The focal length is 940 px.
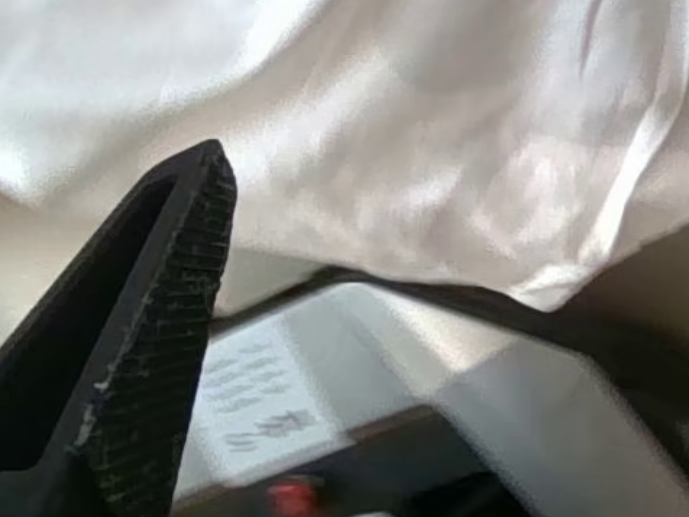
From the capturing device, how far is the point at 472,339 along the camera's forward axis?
573 mm

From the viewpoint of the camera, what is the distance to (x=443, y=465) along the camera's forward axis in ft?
2.04

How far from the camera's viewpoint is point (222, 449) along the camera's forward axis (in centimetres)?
69.6

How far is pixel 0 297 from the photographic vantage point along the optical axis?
1.07 metres

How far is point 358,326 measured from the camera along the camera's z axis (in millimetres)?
607
